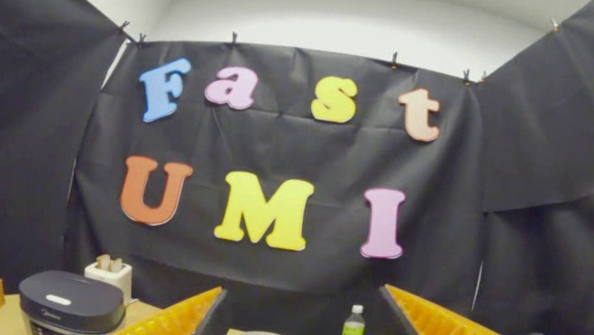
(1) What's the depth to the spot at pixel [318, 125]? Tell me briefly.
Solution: Approximately 1.28 m.
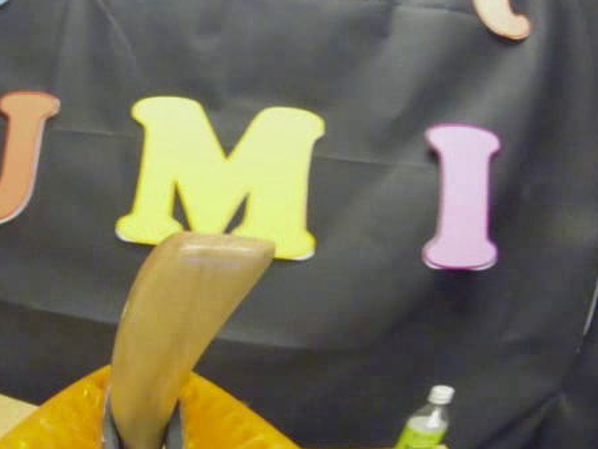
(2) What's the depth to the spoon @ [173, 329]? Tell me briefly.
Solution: Approximately 0.09 m.
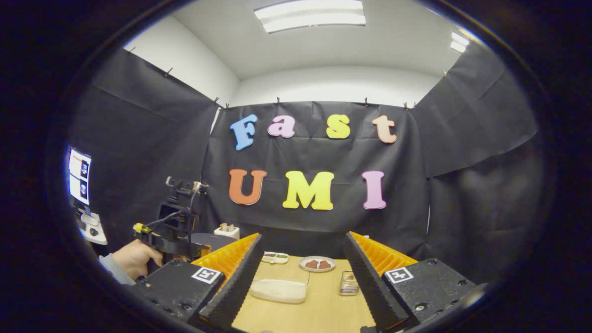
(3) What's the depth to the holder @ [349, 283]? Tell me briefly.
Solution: Approximately 0.40 m.
